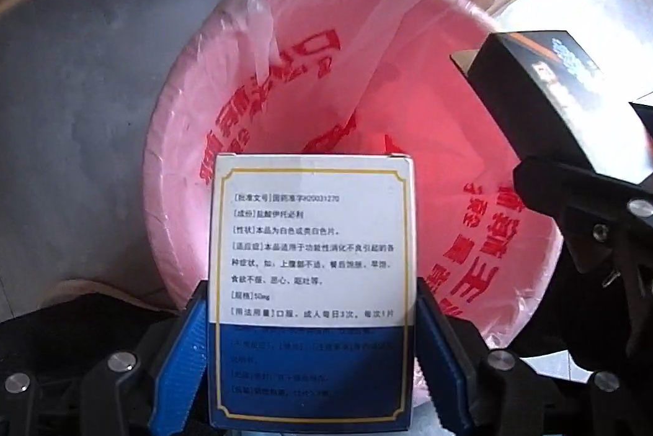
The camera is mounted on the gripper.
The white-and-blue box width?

6.0 cm

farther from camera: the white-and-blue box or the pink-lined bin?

the pink-lined bin

